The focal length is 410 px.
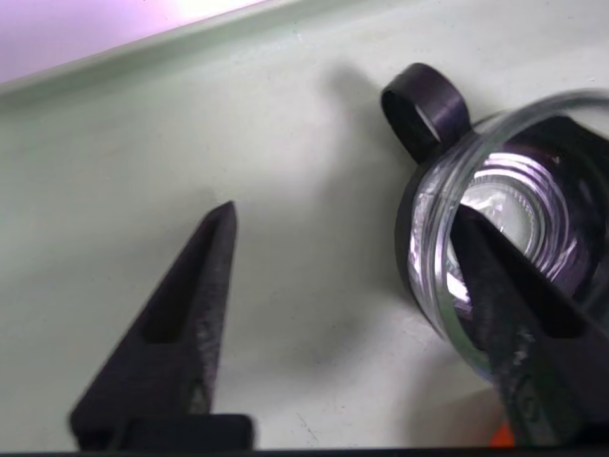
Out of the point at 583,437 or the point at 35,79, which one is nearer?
the point at 583,437

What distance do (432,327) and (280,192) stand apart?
74 millimetres

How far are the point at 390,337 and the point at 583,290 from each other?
0.070 m

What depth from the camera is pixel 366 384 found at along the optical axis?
0.150 m

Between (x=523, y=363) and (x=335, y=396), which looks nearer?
(x=523, y=363)

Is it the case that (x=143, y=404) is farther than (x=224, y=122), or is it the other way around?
(x=224, y=122)

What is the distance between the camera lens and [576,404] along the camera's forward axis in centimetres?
6.8

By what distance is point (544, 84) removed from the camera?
0.145m

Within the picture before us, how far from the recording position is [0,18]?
0.450 ft

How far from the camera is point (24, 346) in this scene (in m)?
0.144

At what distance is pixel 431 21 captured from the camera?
0.142 metres

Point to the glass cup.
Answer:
(564, 216)

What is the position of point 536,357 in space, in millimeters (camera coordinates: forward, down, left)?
(80, 26, -46)

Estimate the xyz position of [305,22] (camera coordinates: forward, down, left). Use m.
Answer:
(0.140, -0.071, 0.000)

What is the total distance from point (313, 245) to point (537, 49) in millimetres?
107

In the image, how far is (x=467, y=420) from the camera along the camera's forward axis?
0.503 ft

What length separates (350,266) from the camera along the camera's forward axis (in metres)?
0.147

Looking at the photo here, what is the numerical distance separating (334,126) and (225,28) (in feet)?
0.162
